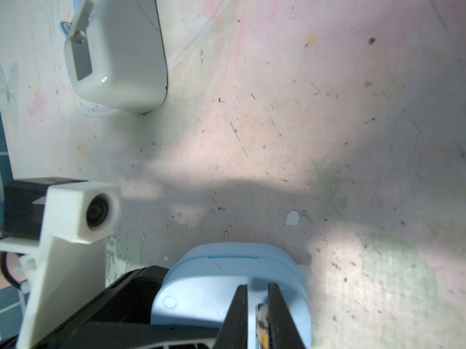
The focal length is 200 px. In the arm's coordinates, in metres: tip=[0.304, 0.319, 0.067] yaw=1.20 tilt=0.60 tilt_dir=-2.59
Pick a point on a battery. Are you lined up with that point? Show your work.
Battery: pixel (262, 328)
Spot straight below the gripper: (256, 289)
Error right in the image ≈ 0.007 m
Error up in the image ≈ -0.011 m
Image right, in the arm's axes = (cos(yaw), sin(yaw)) = (cos(1.20), sin(1.20)) = (0.362, 0.932)
Image up, in the arm's axes = (-sin(yaw), cos(yaw)) = (-0.932, 0.362)
Move = error right × image right + error up × image up = 0.007 × (0.362, 0.932) + (-0.011) × (-0.932, 0.362) = (0.013, 0.003) m
New position = tip + move = (0.304, 0.319) + (0.013, 0.003) = (0.317, 0.322) m
Distance to move = √(0.013² + 0.003²) = 0.013 m
Lined up (within 0.02 m)? 0.013 < 0.02, so yes
